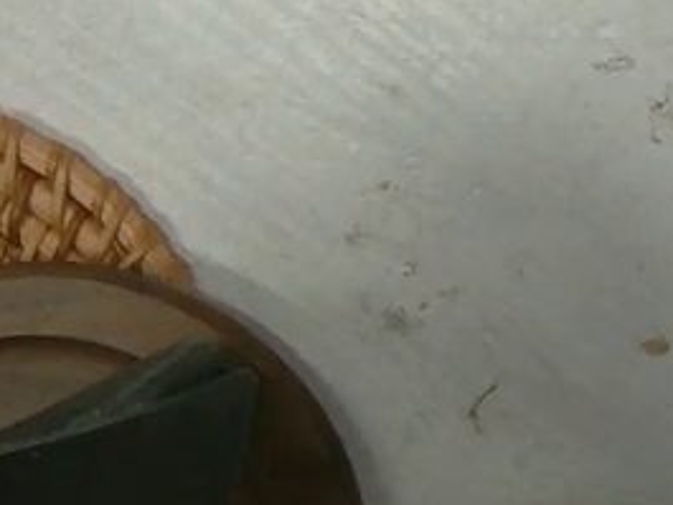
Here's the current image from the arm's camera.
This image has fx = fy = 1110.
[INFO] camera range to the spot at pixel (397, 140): 17.1 centimetres.
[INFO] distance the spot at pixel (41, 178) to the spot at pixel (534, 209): 7.3 centimetres.
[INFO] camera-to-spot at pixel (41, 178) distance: 17.3 centimetres.
